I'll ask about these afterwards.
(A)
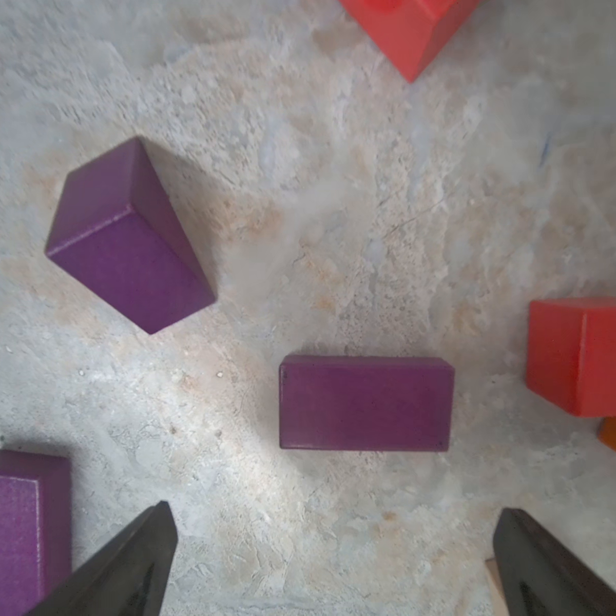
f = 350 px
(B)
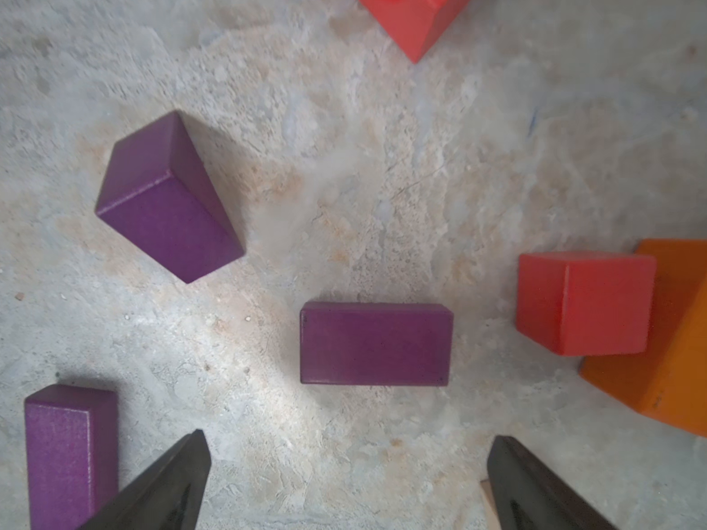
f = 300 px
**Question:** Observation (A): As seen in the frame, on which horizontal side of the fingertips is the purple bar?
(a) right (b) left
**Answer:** b

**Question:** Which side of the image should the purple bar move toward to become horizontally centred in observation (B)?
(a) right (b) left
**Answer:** a

